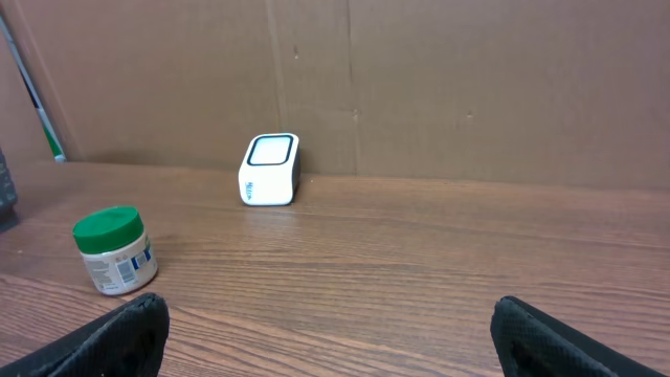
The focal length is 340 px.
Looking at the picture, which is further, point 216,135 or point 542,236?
point 216,135

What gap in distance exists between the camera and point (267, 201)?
56.4 centimetres

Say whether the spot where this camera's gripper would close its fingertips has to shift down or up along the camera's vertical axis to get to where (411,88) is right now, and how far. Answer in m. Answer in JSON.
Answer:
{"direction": "up", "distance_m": 0.201}

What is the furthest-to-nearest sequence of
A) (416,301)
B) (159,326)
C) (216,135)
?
(216,135) → (416,301) → (159,326)

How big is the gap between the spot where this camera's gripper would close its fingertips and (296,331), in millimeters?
257

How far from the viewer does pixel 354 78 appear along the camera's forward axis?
0.592 m

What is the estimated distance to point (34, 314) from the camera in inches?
14.72

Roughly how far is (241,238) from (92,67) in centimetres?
60.2

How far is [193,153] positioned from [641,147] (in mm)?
830

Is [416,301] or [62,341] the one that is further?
[416,301]

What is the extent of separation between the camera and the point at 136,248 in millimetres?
388

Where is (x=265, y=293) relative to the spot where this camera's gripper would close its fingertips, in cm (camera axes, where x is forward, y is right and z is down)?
(28.5, -7.4, 8.4)

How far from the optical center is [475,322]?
32.3 cm

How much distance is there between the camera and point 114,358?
2.90 inches

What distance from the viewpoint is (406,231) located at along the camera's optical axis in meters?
0.474

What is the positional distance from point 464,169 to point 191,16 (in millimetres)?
579

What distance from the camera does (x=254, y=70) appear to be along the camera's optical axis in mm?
641

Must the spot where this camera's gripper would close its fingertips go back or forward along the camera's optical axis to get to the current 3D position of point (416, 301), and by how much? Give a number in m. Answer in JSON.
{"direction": "forward", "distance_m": 0.259}

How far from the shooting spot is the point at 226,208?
0.577m

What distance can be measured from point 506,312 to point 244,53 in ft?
2.132

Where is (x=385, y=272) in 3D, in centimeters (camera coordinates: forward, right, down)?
(39.7, 6.3, 10.0)

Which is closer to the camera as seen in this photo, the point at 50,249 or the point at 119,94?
the point at 50,249

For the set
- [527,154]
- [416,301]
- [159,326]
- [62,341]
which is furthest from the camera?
[527,154]

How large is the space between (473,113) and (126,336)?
580 millimetres

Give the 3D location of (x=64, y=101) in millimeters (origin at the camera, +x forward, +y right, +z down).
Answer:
(831, -662, -213)

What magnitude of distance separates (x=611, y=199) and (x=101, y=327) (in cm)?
64.9

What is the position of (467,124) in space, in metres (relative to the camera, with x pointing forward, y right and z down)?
(0.569, 0.227, -0.106)
